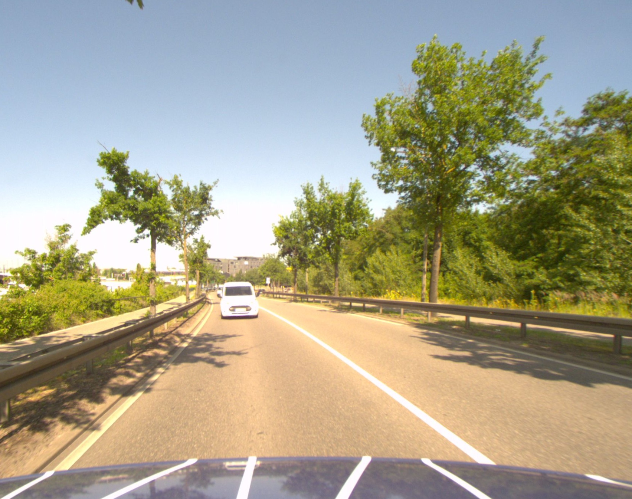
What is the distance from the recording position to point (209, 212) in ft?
80.4

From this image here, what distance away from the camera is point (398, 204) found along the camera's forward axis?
14077 mm

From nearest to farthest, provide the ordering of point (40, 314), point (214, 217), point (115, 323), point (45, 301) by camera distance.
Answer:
point (40, 314)
point (45, 301)
point (115, 323)
point (214, 217)

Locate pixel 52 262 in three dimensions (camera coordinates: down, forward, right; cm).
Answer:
(55, 1573, -1401)

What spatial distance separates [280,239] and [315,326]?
80.1 feet

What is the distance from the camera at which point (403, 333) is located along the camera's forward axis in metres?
11.4

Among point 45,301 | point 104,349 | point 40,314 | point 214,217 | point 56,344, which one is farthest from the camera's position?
point 214,217

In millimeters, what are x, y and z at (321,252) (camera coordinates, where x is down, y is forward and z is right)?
(249, 25538, 188)

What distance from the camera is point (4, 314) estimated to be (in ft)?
24.7

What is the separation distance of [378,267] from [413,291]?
5.93m

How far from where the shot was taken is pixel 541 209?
26.8 metres

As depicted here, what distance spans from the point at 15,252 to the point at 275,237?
25030mm

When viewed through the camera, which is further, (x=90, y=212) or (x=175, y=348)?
(x=90, y=212)

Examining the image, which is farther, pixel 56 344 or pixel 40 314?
pixel 40 314

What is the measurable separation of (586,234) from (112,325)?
19.8 meters

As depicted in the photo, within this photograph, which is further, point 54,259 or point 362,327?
point 54,259

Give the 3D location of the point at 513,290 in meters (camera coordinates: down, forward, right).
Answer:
(2.20, 19.28, 9.71)

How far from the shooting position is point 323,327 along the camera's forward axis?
1295 centimetres

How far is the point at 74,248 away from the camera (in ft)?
50.3

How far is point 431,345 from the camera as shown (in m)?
9.26

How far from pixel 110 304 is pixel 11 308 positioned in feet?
25.8

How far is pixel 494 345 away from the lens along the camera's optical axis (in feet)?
29.2

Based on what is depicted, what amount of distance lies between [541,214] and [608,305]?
545 inches
